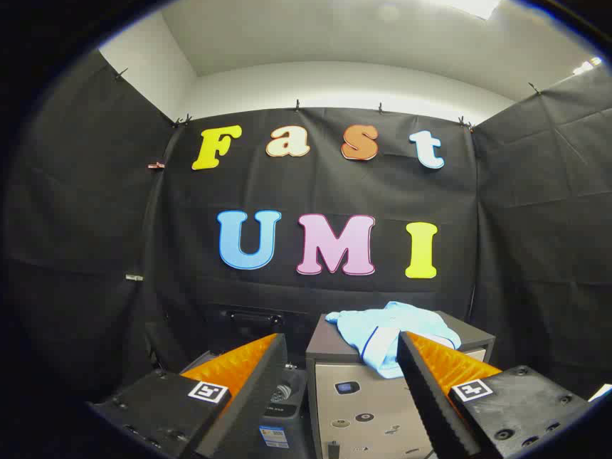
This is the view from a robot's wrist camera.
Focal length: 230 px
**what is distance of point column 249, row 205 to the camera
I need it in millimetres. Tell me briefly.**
Estimated at 1123 mm.

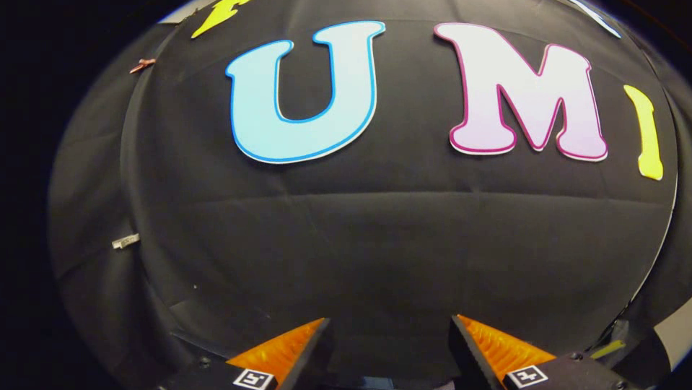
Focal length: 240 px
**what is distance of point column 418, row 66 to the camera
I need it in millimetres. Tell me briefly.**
Estimated at 329 mm.

